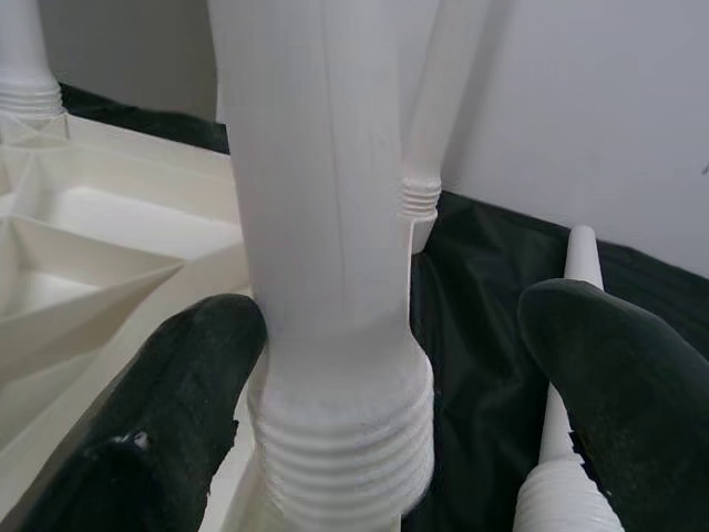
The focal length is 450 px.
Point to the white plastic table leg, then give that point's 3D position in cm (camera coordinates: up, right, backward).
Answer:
(320, 255), at (0.1, -0.6, -8.6)

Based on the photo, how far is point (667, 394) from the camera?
0.207 ft

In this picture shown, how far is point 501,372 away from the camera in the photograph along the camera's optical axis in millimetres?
251

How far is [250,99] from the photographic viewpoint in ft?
0.253

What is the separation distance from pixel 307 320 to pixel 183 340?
28mm

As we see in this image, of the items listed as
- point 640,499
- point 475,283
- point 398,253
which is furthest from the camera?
point 475,283

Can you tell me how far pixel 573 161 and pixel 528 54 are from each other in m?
0.106

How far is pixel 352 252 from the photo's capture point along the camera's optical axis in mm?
87

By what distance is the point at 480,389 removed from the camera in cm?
23.7

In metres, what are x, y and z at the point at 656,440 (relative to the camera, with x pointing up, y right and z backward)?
(-0.026, 0.043, -0.063)

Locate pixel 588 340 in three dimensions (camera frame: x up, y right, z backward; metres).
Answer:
(-0.014, 0.041, -0.077)

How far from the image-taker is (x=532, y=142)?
1.397 ft

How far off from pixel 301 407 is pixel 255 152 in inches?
2.11

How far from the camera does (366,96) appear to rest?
0.078m

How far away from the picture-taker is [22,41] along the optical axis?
1.102 feet

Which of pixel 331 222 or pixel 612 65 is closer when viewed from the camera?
pixel 331 222

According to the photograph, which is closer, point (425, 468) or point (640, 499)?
point (640, 499)

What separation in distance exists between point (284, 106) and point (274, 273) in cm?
3.3
